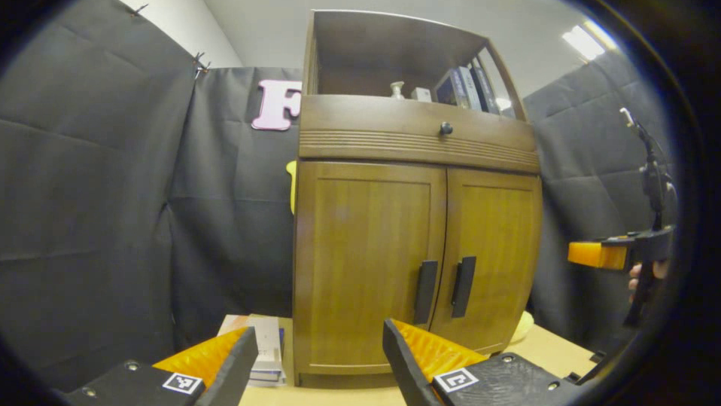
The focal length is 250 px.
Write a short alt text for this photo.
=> A wrist-camera view of a brown wooden cabinet in front of black cloth, with orange-tipped gripper fingers in the foreground.
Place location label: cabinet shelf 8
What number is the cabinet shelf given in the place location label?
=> The label gives cabinet shelf number 8.
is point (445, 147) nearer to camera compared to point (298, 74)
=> Yep
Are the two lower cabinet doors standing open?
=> No, both lower doors are closed.
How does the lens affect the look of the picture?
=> Fisheye distortion with dark, rounded corners
